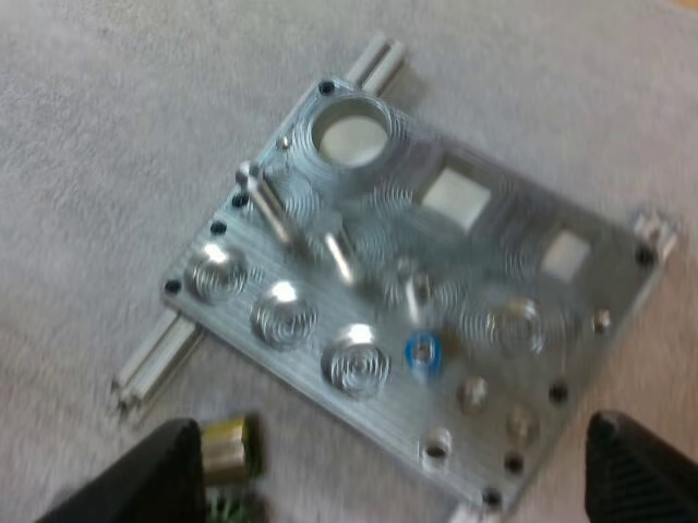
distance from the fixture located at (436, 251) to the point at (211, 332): 5.6 inches.
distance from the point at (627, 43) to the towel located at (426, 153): No towel in view.
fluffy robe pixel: Fluffy robe not found.
